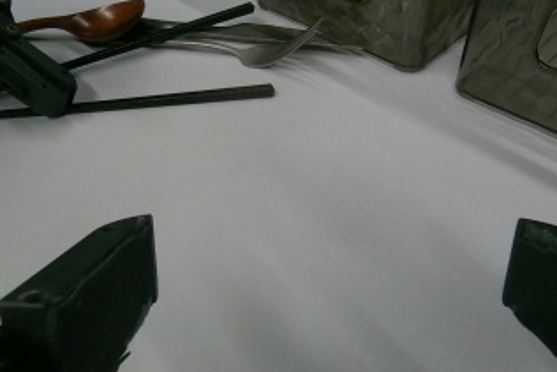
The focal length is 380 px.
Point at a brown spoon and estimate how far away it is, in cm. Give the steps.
Pixel: (94, 25)
Edge pixels: (80, 13), (85, 41)
Span in pixels = √((85 − 80)² + (41 − 13)²) = 28 px
Actual span ≈ 2.2 cm
Depth = focal length × actual span ÷ span in pixels = 380 × 2.2 ÷ 28 = 29.9 cm
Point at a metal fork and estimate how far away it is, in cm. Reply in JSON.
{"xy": [261, 55], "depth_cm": 24.8}
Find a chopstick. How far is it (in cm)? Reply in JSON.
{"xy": [245, 9], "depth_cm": 27.2}
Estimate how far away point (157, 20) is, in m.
0.290
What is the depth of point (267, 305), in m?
0.146
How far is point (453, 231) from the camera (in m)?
0.155
